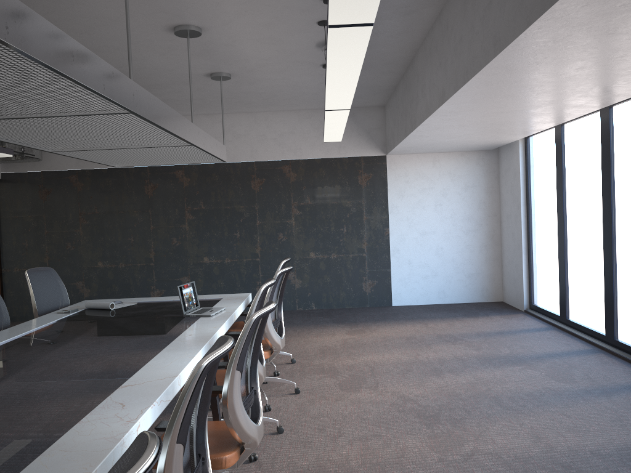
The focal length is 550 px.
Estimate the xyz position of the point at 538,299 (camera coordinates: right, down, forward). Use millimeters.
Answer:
(3229, 907, 7921)

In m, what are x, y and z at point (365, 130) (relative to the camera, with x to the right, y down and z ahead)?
(0.83, -1.77, 9.12)

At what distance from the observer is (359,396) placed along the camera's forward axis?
4788mm

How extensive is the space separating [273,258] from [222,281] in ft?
3.16

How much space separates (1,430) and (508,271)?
26.0 feet

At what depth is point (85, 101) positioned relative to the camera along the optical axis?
3.12 meters

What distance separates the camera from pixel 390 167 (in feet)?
30.0

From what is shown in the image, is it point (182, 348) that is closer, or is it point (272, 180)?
point (182, 348)

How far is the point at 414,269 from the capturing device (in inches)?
363

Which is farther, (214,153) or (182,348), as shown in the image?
(214,153)

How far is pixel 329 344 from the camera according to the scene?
6722mm

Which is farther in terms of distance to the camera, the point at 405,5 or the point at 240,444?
the point at 405,5

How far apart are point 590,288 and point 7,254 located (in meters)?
8.92

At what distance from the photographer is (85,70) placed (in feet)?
8.82

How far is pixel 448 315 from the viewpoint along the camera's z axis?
8.20 metres

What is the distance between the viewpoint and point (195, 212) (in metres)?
9.21

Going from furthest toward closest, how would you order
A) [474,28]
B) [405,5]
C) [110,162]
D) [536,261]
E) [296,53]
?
[536,261]
[110,162]
[296,53]
[405,5]
[474,28]

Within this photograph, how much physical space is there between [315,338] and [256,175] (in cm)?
329

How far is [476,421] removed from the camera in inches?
162

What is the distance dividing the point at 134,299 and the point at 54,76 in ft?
12.7

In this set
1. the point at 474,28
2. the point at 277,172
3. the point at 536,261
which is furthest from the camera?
the point at 277,172

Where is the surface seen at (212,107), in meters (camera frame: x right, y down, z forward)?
(-1.61, -2.02, 8.56)

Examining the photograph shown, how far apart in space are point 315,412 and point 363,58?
2.83 meters
